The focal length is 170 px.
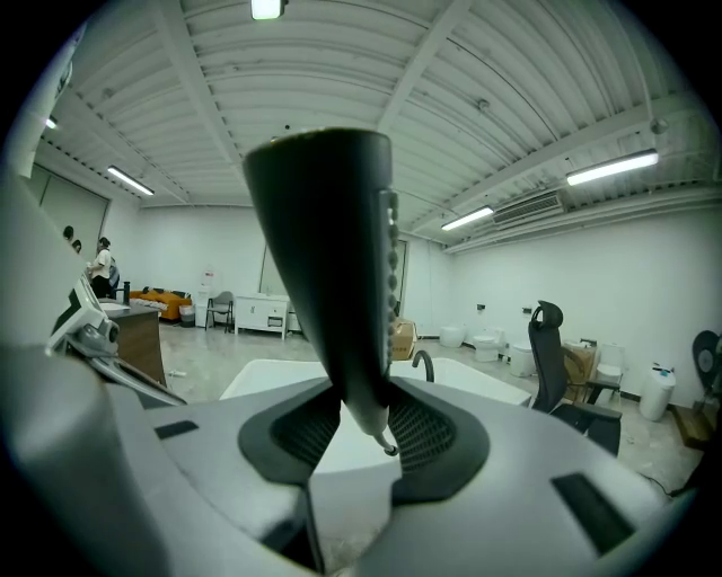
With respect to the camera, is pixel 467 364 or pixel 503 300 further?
pixel 503 300

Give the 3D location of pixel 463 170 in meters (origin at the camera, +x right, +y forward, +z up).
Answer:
(1.465, 1.980, 1.791)

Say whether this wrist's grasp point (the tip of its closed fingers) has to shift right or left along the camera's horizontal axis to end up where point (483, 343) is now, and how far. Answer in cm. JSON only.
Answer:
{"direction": "right", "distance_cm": 228.8}

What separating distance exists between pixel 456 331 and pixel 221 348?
461.4 cm

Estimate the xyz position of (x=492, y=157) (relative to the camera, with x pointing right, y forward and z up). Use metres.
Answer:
(1.687, 1.553, 1.771)

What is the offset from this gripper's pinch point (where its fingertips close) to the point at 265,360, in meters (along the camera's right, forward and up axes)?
(-0.590, 0.811, -0.362)

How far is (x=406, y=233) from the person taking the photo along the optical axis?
14.145 ft

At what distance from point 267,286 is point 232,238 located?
1.370 meters

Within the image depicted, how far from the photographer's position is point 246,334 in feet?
9.674

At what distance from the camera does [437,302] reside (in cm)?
447.3

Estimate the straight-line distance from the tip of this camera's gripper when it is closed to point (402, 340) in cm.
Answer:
271.3

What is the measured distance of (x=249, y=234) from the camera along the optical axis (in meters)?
3.272

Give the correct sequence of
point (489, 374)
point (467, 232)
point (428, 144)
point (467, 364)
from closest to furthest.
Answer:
point (428, 144), point (489, 374), point (467, 364), point (467, 232)

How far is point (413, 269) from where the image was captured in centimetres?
432.6

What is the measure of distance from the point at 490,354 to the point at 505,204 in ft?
9.244

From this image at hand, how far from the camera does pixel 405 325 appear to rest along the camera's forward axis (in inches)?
107.22

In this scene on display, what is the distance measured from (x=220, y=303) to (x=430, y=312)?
500.8cm

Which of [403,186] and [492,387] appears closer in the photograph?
[492,387]

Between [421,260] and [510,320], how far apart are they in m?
2.570

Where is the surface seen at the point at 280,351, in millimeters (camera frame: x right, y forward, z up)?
(-1327, 2486, -942)

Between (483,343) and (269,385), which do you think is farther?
(483,343)

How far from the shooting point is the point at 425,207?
3228 millimetres

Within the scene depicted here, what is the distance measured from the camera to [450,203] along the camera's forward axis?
2765 millimetres

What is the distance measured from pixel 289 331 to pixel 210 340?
1531mm

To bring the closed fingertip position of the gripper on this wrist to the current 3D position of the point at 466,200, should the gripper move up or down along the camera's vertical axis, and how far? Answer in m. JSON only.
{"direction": "up", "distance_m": 1.596}

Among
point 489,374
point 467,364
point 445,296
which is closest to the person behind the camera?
point 489,374

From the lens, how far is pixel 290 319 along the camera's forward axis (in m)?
3.390
